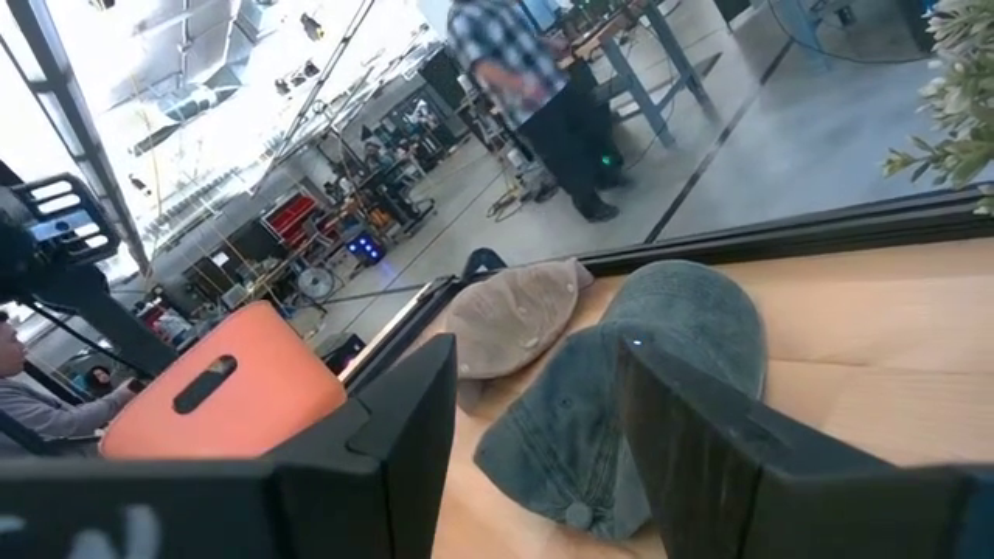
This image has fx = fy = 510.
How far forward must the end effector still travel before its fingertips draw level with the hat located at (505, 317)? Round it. About 16 inches.
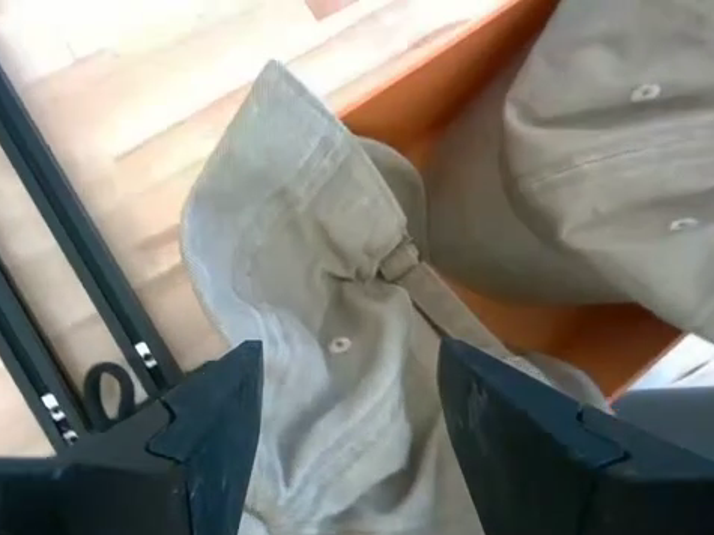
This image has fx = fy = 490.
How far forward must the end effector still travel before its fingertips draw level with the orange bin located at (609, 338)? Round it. About 6 inches.
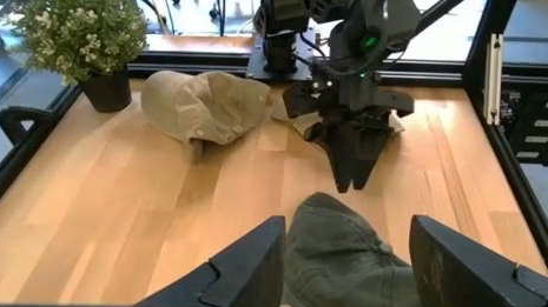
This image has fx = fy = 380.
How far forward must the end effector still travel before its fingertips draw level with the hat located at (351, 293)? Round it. About 9 inches.
